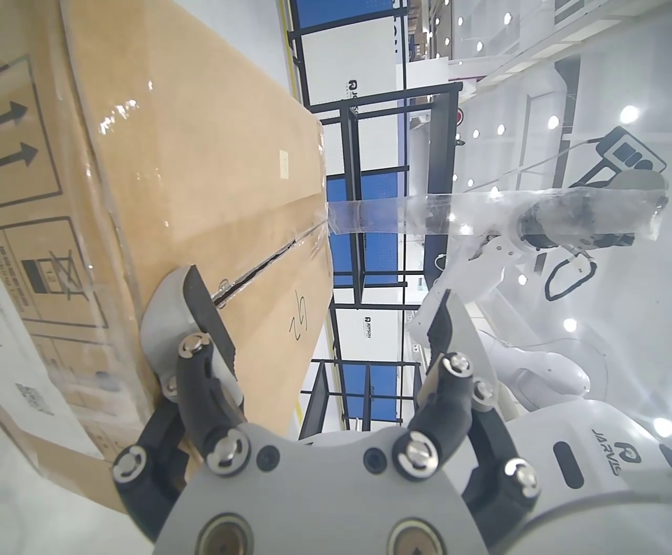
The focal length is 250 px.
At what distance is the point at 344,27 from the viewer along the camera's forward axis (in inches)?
87.98

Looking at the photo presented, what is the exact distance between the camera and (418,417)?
0.069m

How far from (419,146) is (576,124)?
316.3 centimetres

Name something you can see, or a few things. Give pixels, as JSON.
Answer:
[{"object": "clear tape strip", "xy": [388, 217]}]

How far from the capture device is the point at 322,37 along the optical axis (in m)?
2.302

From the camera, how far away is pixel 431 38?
359.5cm

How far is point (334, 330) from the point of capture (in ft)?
11.835

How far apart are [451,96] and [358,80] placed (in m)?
2.212

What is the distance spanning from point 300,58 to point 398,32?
3.124 feet

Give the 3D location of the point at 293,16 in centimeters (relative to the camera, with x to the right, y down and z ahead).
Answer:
(-27.1, -255.8, 225.6)

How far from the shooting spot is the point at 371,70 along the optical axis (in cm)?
235.1

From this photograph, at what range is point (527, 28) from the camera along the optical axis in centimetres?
341.4

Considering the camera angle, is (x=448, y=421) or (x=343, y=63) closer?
(x=448, y=421)

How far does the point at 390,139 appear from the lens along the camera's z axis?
8.553 ft

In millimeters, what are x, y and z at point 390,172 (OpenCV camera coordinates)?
(756, -1185, 2710)

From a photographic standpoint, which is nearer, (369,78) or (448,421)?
(448,421)

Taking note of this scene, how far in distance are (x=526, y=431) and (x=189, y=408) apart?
1.814ft

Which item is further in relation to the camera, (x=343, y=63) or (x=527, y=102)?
(x=527, y=102)
